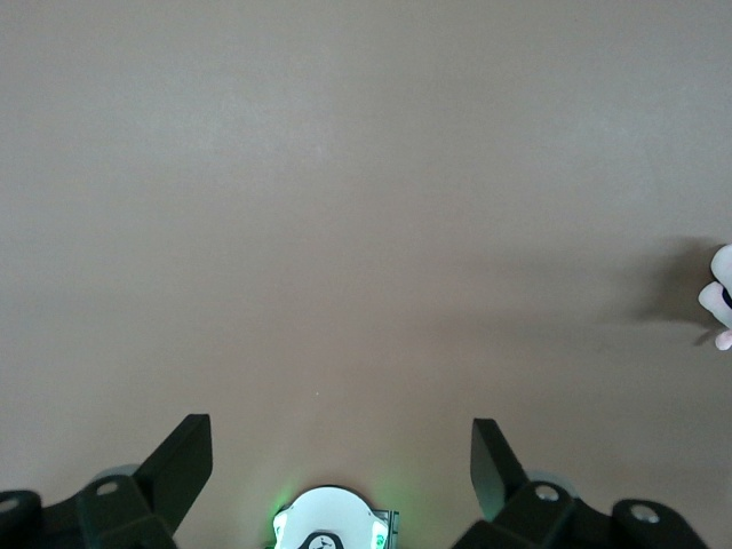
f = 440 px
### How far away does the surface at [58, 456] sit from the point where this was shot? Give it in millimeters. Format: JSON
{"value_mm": 707}

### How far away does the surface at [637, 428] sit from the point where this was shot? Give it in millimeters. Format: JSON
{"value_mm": 635}

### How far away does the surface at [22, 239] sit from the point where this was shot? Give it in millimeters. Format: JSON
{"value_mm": 630}

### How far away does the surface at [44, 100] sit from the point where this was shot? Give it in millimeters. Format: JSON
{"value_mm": 586}

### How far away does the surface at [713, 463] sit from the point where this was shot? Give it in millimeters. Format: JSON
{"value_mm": 638}

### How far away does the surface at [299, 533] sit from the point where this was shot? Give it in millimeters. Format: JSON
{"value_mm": 649}

